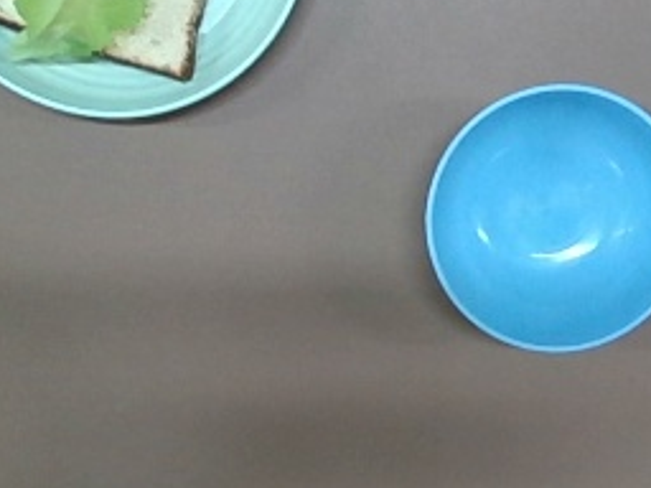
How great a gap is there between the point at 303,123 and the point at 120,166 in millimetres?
100

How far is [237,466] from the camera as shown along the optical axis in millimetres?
567

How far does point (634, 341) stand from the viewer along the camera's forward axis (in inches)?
21.33

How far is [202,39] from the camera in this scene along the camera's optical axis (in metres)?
0.523

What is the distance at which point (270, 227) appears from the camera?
544 millimetres

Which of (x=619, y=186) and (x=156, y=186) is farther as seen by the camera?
(x=156, y=186)

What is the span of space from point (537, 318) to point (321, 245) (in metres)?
0.124

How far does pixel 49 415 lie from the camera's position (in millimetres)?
568

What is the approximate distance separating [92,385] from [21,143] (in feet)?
0.449

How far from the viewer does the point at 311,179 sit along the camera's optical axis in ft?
1.766

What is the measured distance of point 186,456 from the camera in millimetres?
568

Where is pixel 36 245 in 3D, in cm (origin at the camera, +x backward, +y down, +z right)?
(-55.3, 0.1, -15.4)

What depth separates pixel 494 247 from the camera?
1.720ft

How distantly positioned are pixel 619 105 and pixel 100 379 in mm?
317

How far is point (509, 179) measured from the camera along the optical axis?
0.517 metres

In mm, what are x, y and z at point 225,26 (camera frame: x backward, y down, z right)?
(-521, -113, -51)

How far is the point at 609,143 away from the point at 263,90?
18.4cm

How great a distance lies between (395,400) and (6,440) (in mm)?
217

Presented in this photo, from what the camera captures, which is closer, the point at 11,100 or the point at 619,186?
the point at 619,186

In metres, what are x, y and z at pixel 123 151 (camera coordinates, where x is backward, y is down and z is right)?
(-0.542, -0.050, -0.106)
